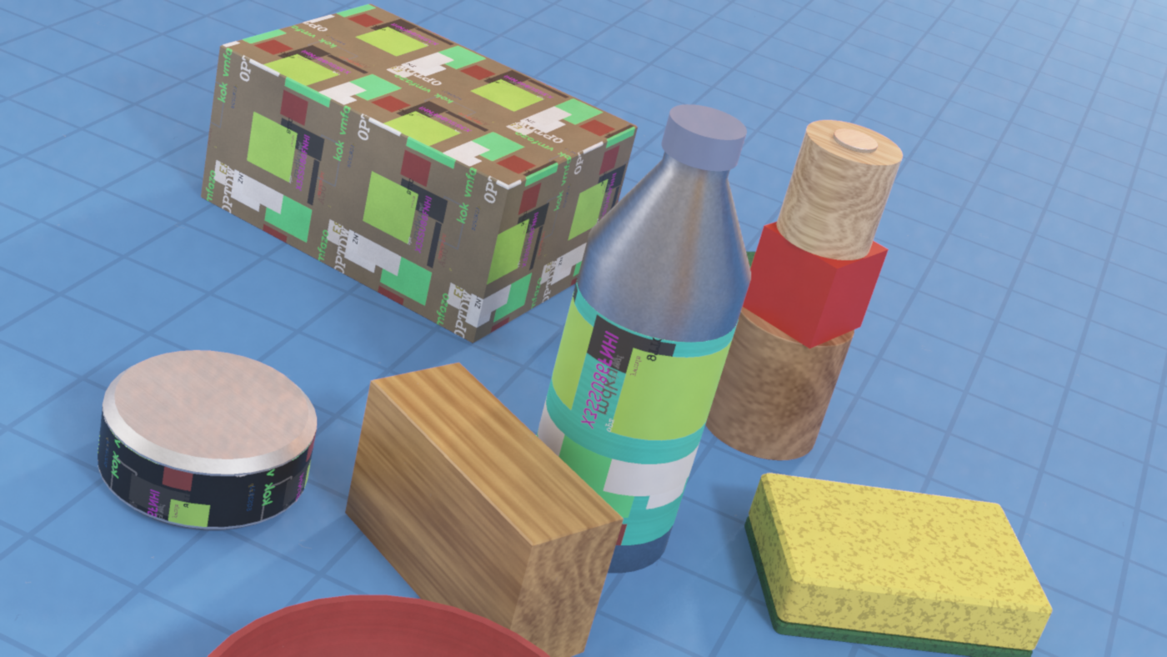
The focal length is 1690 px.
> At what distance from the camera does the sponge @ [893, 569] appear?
69.8cm
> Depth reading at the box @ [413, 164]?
81.7cm
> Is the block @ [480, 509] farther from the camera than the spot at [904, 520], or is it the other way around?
the spot at [904, 520]
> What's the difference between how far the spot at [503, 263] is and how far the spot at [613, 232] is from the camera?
17.5cm
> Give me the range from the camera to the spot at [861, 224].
75.1cm
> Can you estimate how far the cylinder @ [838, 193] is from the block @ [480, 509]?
23.1cm
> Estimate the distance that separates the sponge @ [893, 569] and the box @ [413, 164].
30.0cm
